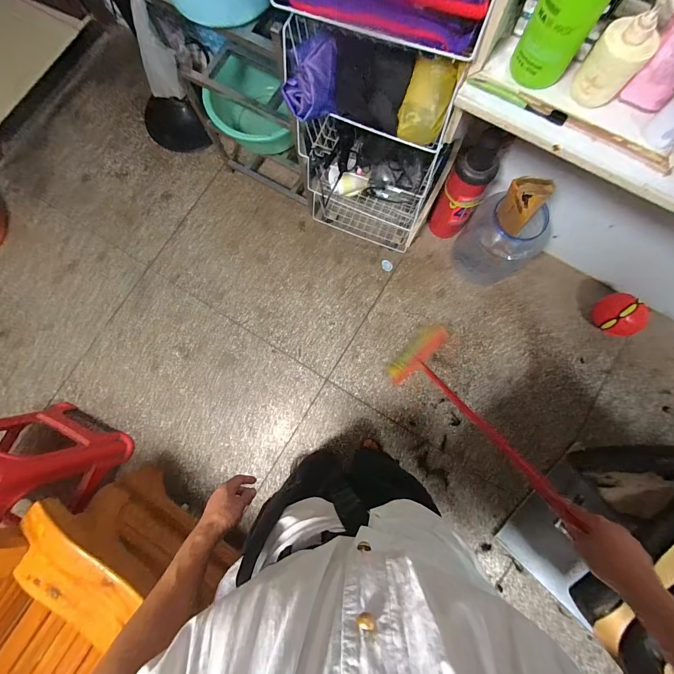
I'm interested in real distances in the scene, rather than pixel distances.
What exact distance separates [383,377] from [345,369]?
0.485 ft

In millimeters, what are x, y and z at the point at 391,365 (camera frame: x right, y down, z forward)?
(210, 112, 1251)

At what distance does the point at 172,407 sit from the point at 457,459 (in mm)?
1106

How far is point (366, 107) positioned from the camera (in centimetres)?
72.5

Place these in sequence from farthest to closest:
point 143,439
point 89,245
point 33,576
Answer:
point 89,245
point 143,439
point 33,576

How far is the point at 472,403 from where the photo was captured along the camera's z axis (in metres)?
1.236

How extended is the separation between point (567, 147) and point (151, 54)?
107.3 cm

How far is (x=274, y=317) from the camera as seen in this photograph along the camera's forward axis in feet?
4.282

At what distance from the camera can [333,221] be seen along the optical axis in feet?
4.357

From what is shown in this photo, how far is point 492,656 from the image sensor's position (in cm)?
18.1

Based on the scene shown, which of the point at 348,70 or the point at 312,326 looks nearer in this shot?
the point at 348,70

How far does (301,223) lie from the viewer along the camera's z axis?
137.8cm

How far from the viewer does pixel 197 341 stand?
1.303 meters

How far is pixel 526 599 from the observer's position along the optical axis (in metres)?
1.094

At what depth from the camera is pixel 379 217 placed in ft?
4.181

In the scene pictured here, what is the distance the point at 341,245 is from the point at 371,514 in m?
1.130

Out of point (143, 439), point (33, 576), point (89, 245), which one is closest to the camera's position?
point (33, 576)

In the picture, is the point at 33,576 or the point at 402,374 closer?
the point at 33,576

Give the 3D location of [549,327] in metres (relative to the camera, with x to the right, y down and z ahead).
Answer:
(0.825, -0.035, 1.250)

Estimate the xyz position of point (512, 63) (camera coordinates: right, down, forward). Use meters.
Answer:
(0.309, -0.482, 0.569)

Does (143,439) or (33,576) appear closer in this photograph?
(33,576)

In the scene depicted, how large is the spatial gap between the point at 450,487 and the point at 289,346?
798mm

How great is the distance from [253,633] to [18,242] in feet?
6.204
